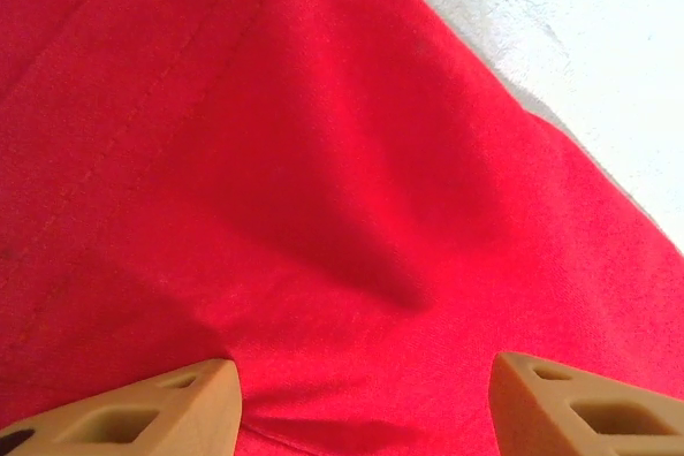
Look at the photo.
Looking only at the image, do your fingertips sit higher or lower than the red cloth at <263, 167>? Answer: The fingertips are lower in the image.
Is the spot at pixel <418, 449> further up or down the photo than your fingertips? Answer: The spot at pixel <418, 449> is further down in the photo.
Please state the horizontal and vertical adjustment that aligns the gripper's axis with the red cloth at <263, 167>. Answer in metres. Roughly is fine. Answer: Move the gripper 0.02m left and 0.04m up.
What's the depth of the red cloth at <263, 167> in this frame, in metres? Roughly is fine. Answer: 0.09m or so.
